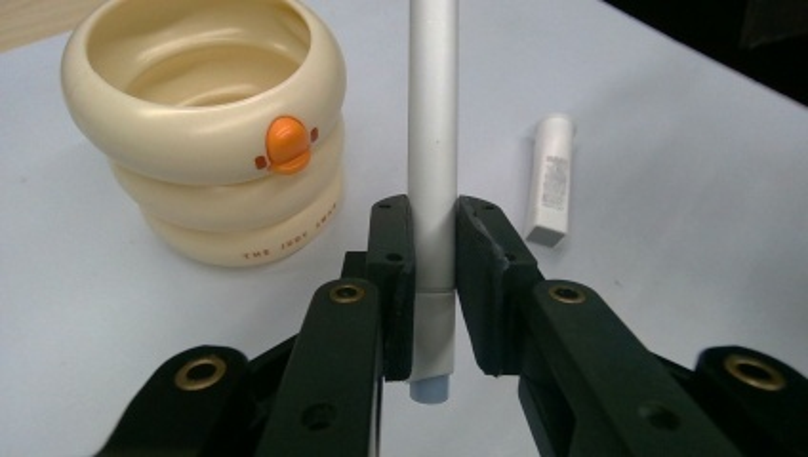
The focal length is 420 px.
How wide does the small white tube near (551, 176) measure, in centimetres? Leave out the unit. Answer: 2.2
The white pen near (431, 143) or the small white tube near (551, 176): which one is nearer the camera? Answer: white pen
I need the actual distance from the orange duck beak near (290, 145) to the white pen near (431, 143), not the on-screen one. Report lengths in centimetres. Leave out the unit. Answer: 7.1
